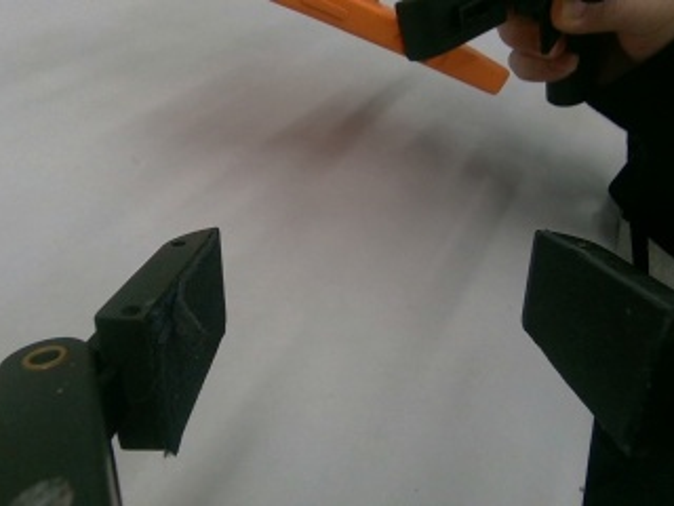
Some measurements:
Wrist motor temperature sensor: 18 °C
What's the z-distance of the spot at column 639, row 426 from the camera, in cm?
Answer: ~7.4 cm.
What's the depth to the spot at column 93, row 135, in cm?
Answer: ~21.1 cm.
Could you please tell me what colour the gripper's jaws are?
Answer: Black
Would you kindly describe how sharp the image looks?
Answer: The image is somewhat soft and grainy, with little fine detail.
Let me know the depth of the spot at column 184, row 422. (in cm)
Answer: ~8.0 cm.
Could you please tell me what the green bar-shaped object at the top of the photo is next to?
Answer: The bar-shaped object at the top is actually orange, not green, and it is next to a black gripping part near a person's hand.
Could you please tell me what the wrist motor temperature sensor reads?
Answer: The wrist motor temperature sensor reads 18 °C.
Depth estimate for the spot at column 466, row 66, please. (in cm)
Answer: ~19.2 cm.
